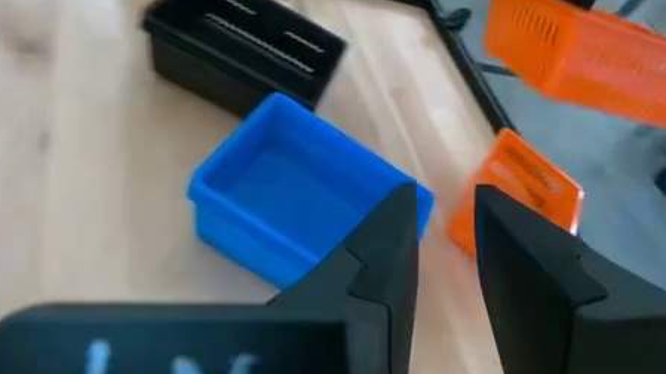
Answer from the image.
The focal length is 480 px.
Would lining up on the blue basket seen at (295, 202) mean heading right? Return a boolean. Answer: False
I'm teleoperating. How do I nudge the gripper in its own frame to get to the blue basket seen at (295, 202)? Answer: Left 91 mm, down 135 mm, forward 254 mm
